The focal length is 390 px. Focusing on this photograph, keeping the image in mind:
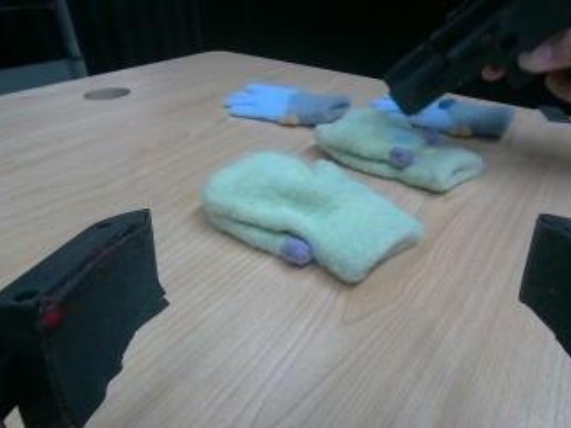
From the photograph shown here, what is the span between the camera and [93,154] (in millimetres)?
312

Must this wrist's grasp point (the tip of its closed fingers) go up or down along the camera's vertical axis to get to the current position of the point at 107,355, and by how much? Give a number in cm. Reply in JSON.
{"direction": "down", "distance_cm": 2.0}

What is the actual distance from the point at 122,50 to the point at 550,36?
184.4cm

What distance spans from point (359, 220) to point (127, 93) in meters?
0.360

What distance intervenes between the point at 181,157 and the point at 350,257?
17.9 cm

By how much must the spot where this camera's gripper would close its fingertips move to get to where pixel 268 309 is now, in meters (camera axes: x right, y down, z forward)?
(-0.022, 0.035, 0.062)

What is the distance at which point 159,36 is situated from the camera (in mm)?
1718

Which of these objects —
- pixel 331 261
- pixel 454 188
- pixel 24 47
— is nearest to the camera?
pixel 331 261

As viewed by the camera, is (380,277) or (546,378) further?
(380,277)

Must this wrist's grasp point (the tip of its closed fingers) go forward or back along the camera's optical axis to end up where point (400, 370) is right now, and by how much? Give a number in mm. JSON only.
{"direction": "forward", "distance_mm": 34}

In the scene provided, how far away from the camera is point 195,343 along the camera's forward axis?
160 mm

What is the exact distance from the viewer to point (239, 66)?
0.559 m

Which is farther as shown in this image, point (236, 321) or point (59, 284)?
point (236, 321)

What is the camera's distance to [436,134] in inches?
11.30

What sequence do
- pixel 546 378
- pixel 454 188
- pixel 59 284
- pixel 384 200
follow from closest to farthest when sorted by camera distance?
1. pixel 59 284
2. pixel 546 378
3. pixel 384 200
4. pixel 454 188

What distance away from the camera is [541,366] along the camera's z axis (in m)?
0.147

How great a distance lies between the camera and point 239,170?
230 millimetres

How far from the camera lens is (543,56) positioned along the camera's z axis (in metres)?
0.226

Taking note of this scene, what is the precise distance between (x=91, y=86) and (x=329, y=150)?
33.8 centimetres

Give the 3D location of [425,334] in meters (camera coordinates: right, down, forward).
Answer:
(0.060, 0.051, 0.161)

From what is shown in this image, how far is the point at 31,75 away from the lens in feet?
4.801

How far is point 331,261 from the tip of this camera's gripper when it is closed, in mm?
73

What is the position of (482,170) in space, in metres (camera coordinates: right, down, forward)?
(0.150, -0.033, 0.286)

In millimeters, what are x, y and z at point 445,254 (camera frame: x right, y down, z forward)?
(86, 22, 205)

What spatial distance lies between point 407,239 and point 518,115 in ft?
0.937

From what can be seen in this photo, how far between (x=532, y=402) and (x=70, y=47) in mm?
1823

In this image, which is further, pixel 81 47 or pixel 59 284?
pixel 81 47
